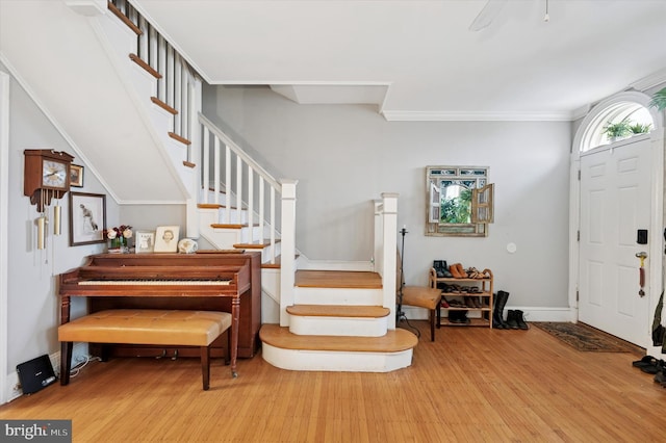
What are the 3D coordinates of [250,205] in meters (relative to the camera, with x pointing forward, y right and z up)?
(3.13, -0.79, 0.15)

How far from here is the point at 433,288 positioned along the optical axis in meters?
3.93

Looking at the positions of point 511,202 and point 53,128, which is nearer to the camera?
point 53,128

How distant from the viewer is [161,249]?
10.1ft

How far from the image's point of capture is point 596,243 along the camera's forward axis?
384 cm

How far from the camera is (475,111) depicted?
411 centimetres

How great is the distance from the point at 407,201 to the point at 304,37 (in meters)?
2.37

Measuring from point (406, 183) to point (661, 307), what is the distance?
103 inches

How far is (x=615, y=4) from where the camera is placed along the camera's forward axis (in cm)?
209

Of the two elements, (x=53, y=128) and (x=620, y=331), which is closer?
(x=53, y=128)

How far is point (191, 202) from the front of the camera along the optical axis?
3.22 metres

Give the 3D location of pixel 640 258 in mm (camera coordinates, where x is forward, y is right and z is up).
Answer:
(3277, 3065, -368)

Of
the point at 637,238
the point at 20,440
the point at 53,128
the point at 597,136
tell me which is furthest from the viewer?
the point at 597,136

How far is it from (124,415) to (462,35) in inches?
139

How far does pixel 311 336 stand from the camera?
2918 mm

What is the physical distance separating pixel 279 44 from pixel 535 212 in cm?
366

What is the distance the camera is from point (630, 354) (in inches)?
125

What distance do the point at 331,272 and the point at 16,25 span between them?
3257mm

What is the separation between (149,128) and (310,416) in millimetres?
2441

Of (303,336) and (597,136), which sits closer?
(303,336)

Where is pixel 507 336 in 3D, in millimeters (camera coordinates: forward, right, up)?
(3643, 1931, -1274)

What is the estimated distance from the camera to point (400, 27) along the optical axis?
7.74ft

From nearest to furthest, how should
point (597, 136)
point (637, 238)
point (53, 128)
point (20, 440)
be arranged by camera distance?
point (20, 440) < point (53, 128) < point (637, 238) < point (597, 136)
